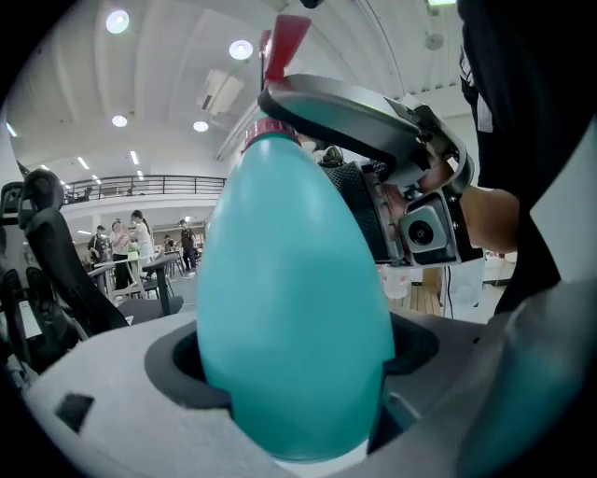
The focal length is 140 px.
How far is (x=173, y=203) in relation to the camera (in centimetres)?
413.9

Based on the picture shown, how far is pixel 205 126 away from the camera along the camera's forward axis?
3475mm

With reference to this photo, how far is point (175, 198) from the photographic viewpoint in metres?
4.17

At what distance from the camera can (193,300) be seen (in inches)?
70.08
